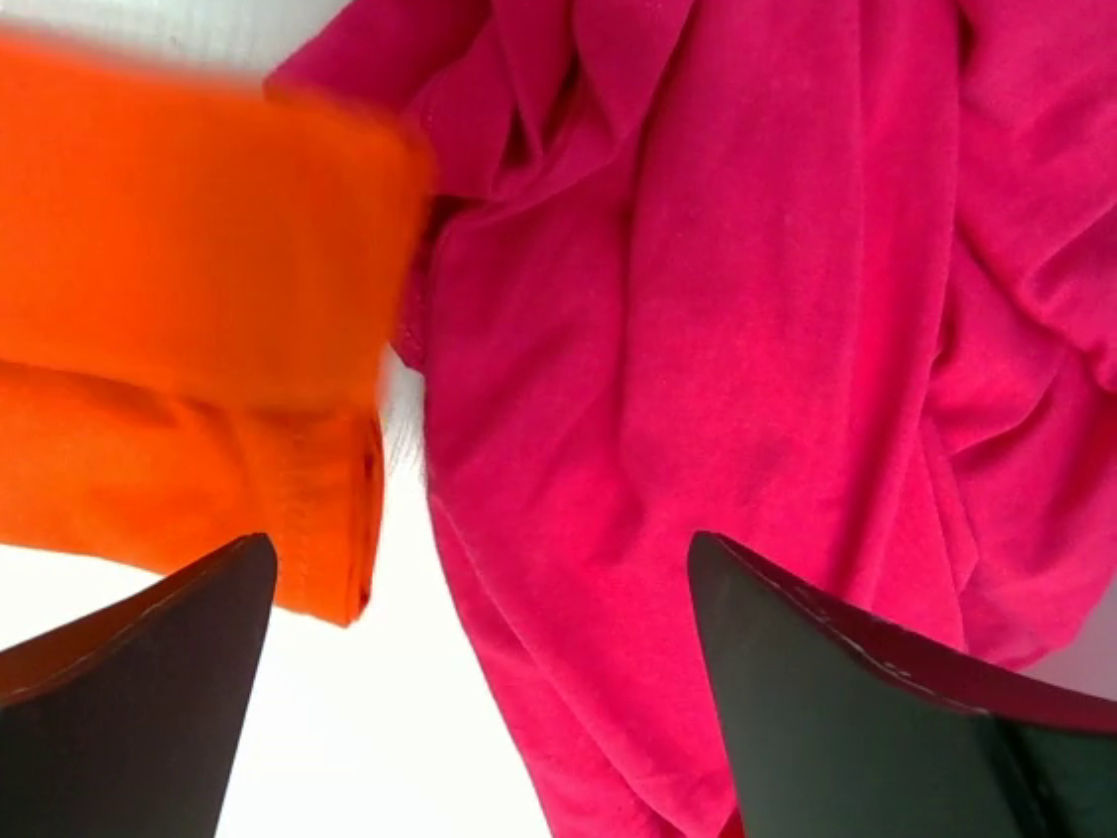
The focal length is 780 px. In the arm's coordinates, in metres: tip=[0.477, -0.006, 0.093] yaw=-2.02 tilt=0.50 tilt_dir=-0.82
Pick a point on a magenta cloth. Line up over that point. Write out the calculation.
Magenta cloth: at (767, 282)
Spot straight below the gripper: (433, 426)
Offset right in the picture ≈ 0.081 m
Offset up in the picture ≈ 0.040 m
Picture right, in the arm's axes = (cos(yaw), sin(yaw)) = (cos(-2.02), sin(-2.02)) = (-0.434, -0.901)
Picture up, in the arm's axes = (-sin(yaw), cos(yaw)) = (0.901, -0.434)
Move = offset right × picture right + offset up × picture up = 0.081 × (-0.434, -0.901) + 0.040 × (0.901, -0.434) = (0.001, -0.090) m
Target = tip + move = (0.477, -0.006) + (0.001, -0.090) = (0.478, -0.096) m
Distance to move = √(0.001² + (-0.090)²) = 0.090 m
Lined up to begin with (within 0.02 m)? 0.090 ≥ 0.02, so no
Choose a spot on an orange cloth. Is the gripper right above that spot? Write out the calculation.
Orange cloth: at (129, 270)
Spot straight below the gripper: (433, 426)
Offset right in the picture ≈ -0.068 m
Offset up in the picture ≈ 0.047 m
Picture right, in the arm's axes = (cos(yaw), sin(yaw)) = (cos(-2.02), sin(-2.02)) = (-0.434, -0.901)
Picture up, in the arm's axes = (-sin(yaw), cos(yaw)) = (0.901, -0.434)
Move = offset right × picture right + offset up × picture up = -0.068 × (-0.434, -0.901) + 0.047 × (0.901, -0.434) = (0.072, 0.041) m
Target = tip + move = (0.477, -0.006) + (0.072, 0.041) = (0.549, 0.035) m
Distance to move = √(0.072² + 0.041²) = 0.083 m
Lined up (within 0.02 m)? 0.083 ≥ 0.02, so no
